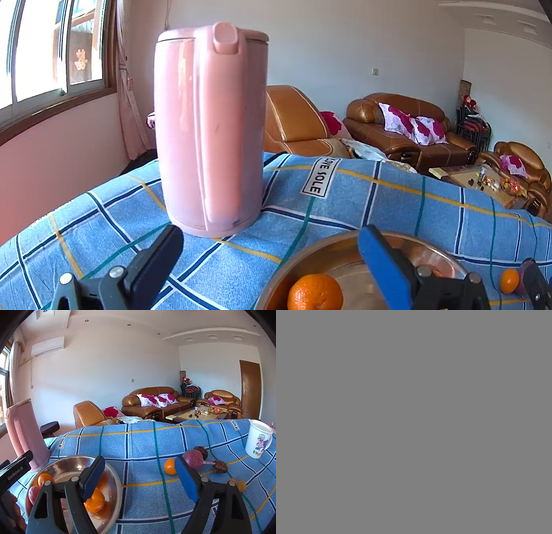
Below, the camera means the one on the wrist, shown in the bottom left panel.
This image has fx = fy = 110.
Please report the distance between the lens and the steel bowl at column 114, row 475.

approx. 17.7 centimeters

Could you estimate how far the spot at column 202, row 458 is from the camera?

approx. 18.7 centimeters

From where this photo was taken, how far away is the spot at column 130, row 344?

approx. 230.2 centimeters

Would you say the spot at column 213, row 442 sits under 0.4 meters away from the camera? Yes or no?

yes

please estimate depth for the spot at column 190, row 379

approx. 364.7 centimeters

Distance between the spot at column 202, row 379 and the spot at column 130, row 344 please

approx. 288.5 centimeters

